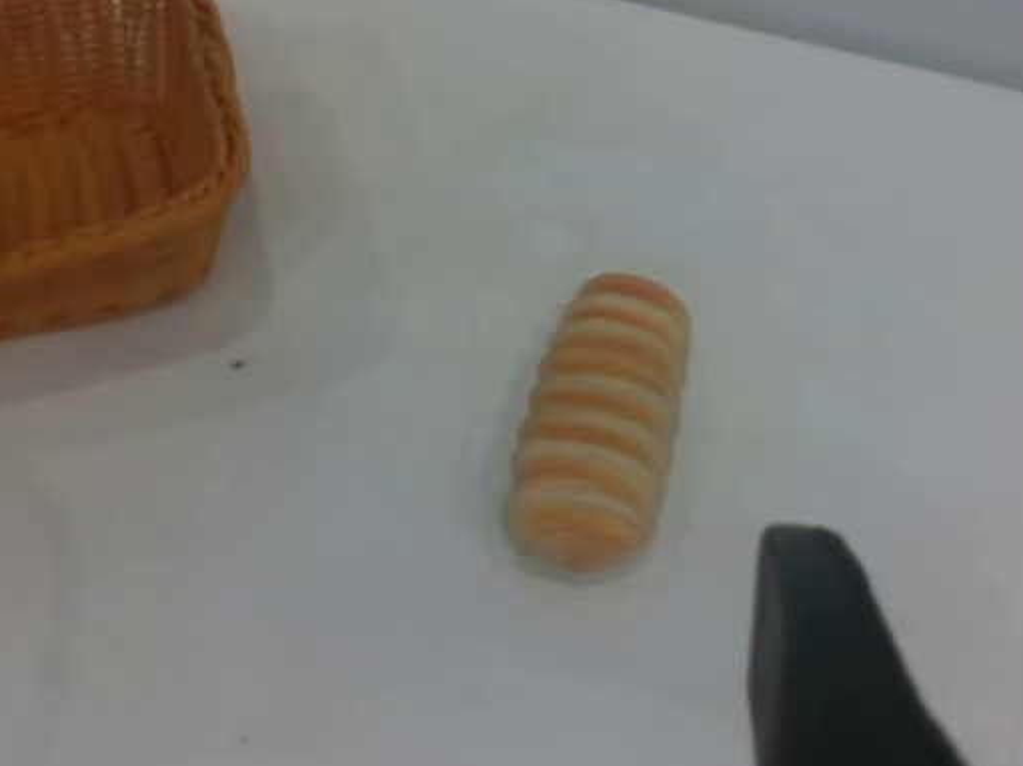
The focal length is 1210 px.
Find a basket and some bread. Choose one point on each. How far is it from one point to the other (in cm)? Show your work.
Basket: pixel (49, 273), depth ≈ 49.9 cm
Bread: pixel (603, 423), depth ≈ 50.5 cm
Gap across the image ≈ 23.5 cm
Depth gap = 50.5 - 49.9 = 0.6 cm
Straight-line distance = sqrt(gap across the image^2 + depth gap^2) = sqrt(23.5^2 + 0.6^2) = 23.5 cm
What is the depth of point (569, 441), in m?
0.501
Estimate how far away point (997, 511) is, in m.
0.537
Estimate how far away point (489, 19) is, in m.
0.735
